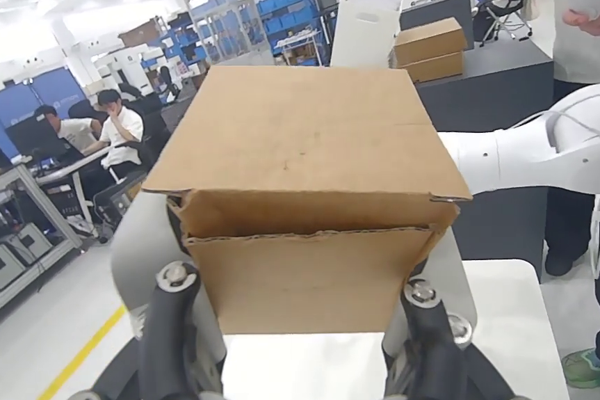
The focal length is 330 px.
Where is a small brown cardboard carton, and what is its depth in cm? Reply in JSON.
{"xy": [309, 187], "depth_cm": 8.5}
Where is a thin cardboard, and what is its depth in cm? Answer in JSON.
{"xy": [444, 36], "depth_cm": 100.5}
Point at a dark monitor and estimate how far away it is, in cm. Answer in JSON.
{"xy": [33, 138], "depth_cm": 261.0}
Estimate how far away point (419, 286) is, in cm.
9.0
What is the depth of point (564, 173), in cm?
39.0
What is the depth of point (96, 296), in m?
2.303
